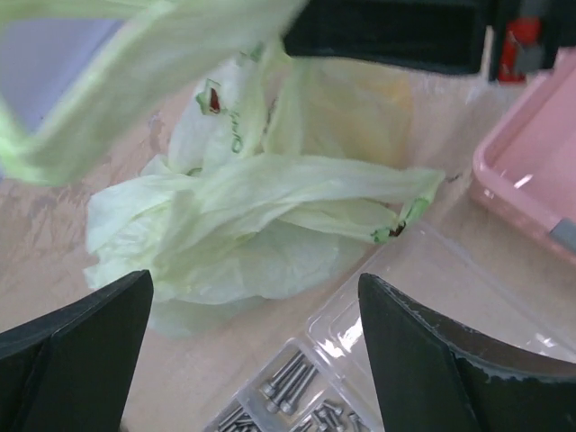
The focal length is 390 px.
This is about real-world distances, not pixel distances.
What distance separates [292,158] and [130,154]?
0.302 meters

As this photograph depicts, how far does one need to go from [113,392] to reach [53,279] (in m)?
0.378

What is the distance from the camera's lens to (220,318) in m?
0.355

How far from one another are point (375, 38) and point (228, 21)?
0.056 metres

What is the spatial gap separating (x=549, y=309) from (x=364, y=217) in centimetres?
17.6

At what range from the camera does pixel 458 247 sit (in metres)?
0.323

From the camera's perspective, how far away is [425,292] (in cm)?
32.1

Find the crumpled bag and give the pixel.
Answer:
(247, 244)

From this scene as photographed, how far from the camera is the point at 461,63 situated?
13.3cm

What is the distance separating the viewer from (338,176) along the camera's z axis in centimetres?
20.5

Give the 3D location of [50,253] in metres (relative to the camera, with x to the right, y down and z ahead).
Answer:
(-0.274, 0.043, 0.433)

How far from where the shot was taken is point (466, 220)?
326mm

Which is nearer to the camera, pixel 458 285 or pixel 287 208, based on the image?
pixel 287 208

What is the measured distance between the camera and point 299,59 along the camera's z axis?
7.15 inches

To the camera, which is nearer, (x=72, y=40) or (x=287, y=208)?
(x=287, y=208)

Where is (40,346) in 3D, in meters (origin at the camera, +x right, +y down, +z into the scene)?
(-0.051, 0.027, 0.076)

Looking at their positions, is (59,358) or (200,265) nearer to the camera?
(59,358)

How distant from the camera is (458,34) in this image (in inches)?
5.22
